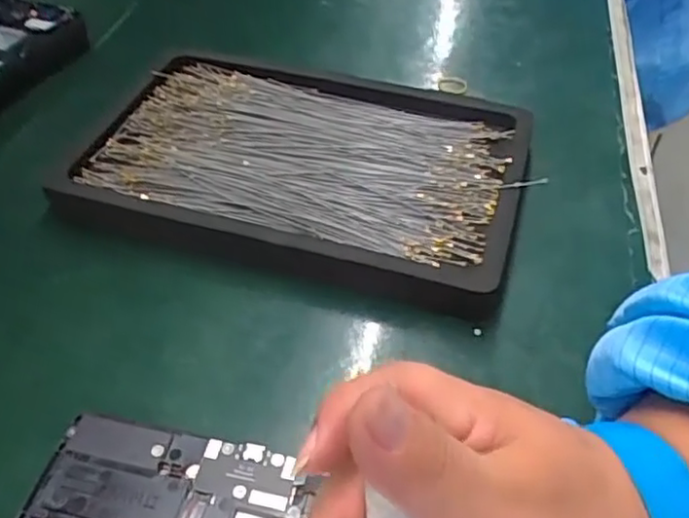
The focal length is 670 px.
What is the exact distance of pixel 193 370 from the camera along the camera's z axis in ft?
0.99

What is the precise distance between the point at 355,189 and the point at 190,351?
0.12 m

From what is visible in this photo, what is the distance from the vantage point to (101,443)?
25.6cm

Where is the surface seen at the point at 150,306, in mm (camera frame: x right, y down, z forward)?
(-96, 23, 328)

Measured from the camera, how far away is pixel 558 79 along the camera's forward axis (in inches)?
18.09

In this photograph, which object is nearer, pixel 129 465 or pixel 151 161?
pixel 129 465

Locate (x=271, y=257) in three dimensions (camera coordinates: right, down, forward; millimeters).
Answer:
(-36, -1, 328)

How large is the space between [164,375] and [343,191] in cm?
12.9

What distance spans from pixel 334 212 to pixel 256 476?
0.471 ft

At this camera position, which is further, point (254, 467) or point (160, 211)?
point (160, 211)

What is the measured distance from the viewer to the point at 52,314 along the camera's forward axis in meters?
0.33

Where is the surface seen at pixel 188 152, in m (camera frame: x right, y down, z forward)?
(-0.089, -0.060, 0.378)

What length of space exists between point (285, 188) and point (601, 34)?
30.7cm

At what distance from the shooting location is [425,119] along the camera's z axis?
0.40m

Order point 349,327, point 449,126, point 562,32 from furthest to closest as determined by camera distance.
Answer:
point 562,32
point 449,126
point 349,327

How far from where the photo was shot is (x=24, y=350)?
1.025 feet

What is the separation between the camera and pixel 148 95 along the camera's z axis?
1.374 feet

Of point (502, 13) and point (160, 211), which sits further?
point (502, 13)

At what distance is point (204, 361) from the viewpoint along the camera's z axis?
0.31 meters

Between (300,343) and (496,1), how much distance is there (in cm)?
37.3

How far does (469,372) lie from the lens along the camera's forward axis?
30.6 cm

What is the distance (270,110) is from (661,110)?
0.66 meters

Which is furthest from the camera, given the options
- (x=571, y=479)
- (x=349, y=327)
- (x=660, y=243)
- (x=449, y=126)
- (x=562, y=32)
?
(x=562, y=32)
